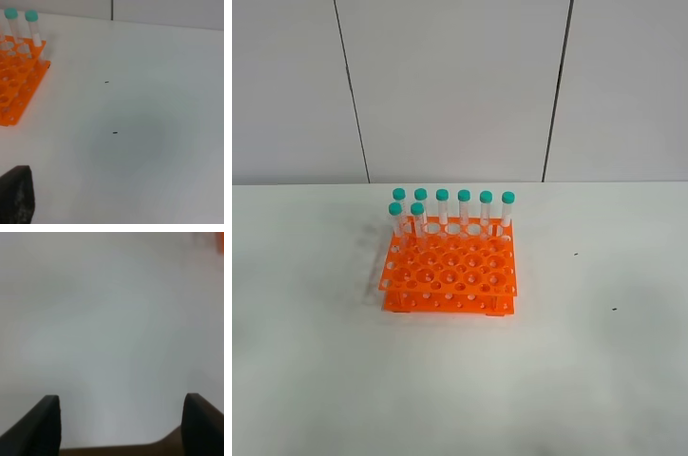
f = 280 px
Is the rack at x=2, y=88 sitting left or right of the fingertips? left
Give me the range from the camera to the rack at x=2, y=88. 44.1 cm
